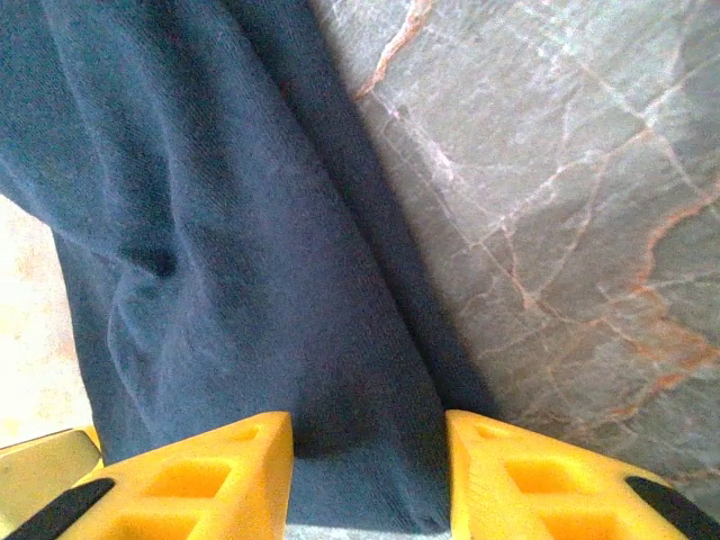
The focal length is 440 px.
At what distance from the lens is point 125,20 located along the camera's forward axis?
10.3 centimetres

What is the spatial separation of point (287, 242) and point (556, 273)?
56mm

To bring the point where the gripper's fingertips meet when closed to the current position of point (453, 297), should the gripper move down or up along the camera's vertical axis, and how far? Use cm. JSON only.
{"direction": "up", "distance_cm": 2.9}

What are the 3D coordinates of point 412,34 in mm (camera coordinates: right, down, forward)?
(9, -42, 80)

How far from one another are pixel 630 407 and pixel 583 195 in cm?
3.9

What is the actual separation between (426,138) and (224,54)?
0.165 feet

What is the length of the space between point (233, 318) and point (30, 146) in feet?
0.379

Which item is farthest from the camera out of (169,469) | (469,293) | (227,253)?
(227,253)

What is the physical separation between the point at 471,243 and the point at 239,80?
62mm

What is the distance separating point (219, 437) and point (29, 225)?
0.287 metres

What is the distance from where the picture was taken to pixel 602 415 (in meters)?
0.080

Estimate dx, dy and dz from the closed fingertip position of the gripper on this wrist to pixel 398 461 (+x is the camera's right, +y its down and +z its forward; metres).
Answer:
(0.007, 0.007, 0.001)

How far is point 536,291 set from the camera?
0.080 m

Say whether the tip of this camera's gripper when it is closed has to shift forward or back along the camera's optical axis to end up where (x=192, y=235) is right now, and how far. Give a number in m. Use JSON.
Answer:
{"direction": "forward", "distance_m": 0.018}

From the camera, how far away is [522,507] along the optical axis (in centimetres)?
5.7

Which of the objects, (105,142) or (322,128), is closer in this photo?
(322,128)

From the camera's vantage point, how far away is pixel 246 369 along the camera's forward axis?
0.116 metres

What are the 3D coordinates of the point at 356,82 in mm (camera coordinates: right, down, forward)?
(-2, -38, 90)

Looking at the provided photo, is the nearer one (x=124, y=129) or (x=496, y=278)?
(x=496, y=278)

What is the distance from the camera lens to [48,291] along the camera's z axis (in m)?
0.307

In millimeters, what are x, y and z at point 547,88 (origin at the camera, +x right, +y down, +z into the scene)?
(29, -28, 68)

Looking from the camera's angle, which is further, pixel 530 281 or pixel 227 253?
pixel 227 253

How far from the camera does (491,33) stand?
71mm

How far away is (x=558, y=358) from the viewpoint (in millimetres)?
82

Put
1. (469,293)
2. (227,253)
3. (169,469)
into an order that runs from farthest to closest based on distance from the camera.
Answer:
(227,253)
(469,293)
(169,469)

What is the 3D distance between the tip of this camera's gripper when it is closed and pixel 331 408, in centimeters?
1.1

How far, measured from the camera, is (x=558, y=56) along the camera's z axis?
66 millimetres
